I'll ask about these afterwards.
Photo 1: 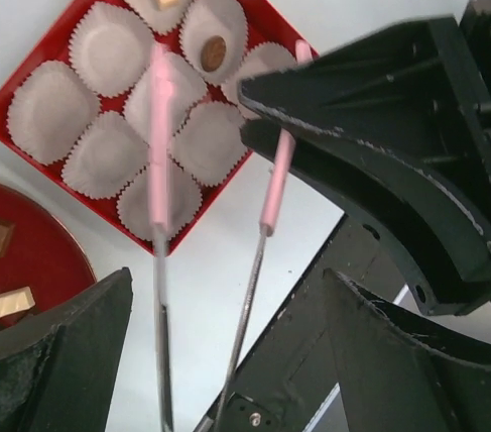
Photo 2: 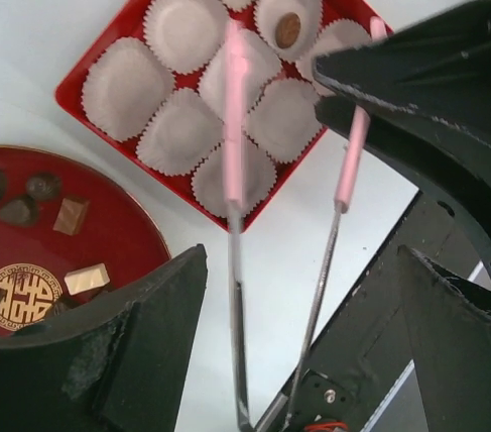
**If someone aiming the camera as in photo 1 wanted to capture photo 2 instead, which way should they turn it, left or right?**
Left

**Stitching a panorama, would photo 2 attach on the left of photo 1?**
Yes

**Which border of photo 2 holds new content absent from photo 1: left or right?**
Left

